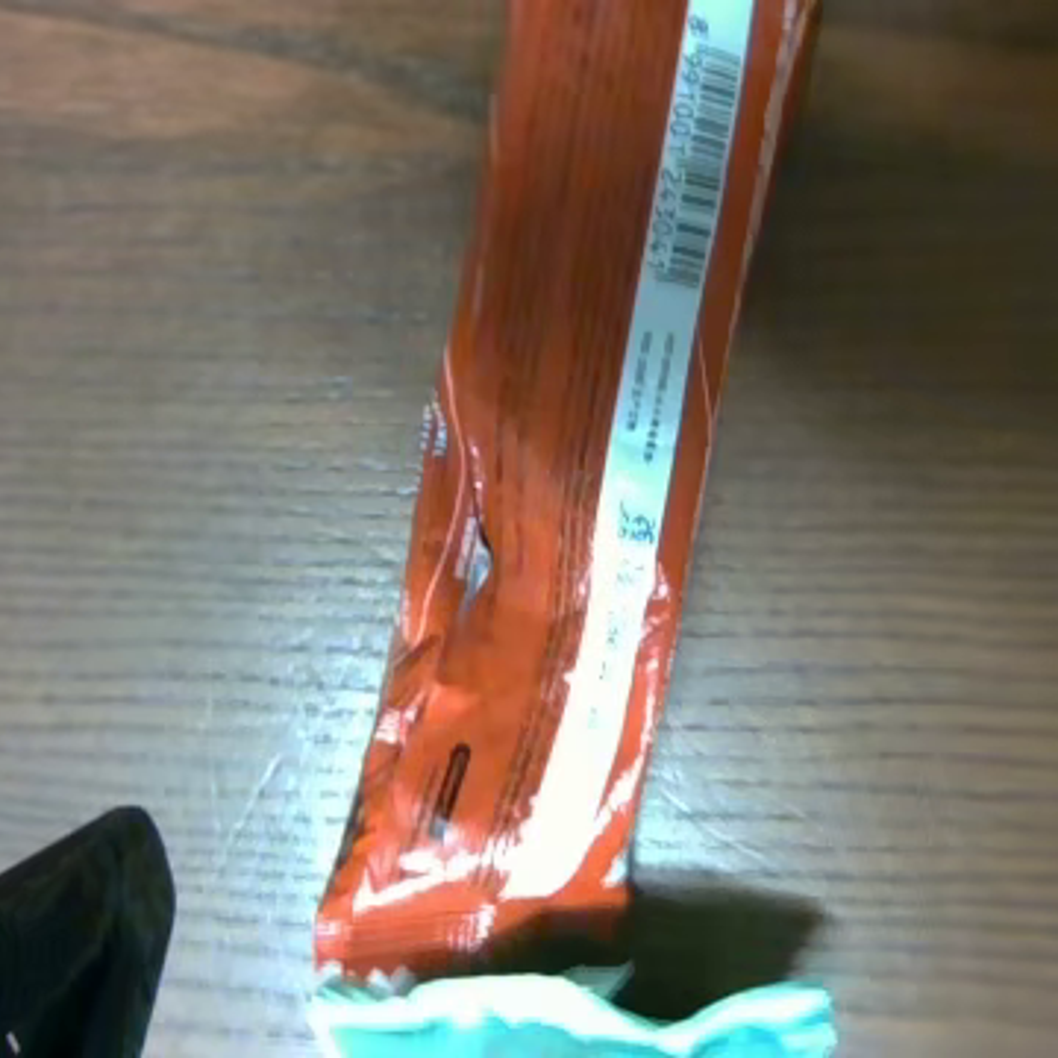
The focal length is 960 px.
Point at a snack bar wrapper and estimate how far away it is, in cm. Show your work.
Location: (645, 86)
Edge pixels: (424, 457), (694, 515)
Span in pixels = √((694 - 424)² + (515 - 457)²) = 276 px
Real span ≈ 4.5 cm
Distance = focal length × real span / span in pixels = 960 × 4.5 / 276 = 15.7 cm
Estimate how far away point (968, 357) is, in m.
0.151
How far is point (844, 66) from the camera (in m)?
0.145
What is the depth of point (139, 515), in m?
0.160
